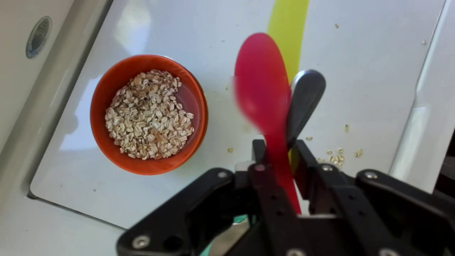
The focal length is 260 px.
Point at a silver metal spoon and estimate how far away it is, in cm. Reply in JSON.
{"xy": [307, 96], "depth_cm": 15.7}
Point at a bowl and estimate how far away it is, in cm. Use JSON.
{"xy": [149, 113], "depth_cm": 29.5}
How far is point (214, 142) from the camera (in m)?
0.34
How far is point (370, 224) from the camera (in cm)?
8.2
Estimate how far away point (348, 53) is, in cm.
37.5
